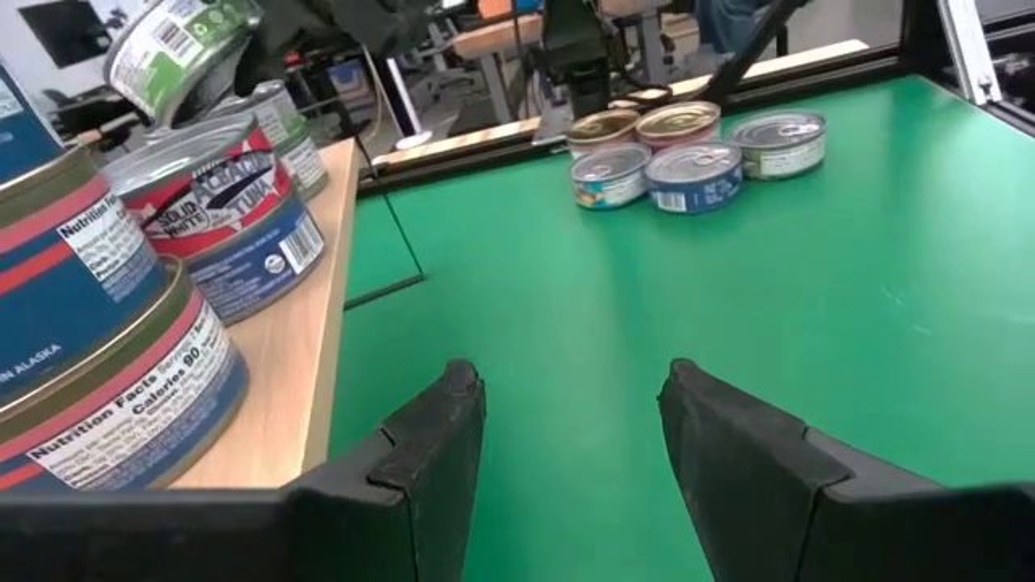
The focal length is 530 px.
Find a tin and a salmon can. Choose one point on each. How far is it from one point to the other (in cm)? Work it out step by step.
Tin: at (696, 172), depth ≈ 46.4 cm
Salmon can: at (676, 123), depth ≈ 53.8 cm
Gap across the image ≈ 6.8 cm
Depth gap = 53.8 - 46.4 = 7.4 cm
Distance = sqrt(gap across the image^2 + depth gap^2) = sqrt(6.8^2 + 7.4^2) = 10.0 cm
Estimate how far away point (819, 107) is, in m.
0.573
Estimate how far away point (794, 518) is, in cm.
6.2
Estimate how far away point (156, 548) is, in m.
0.036
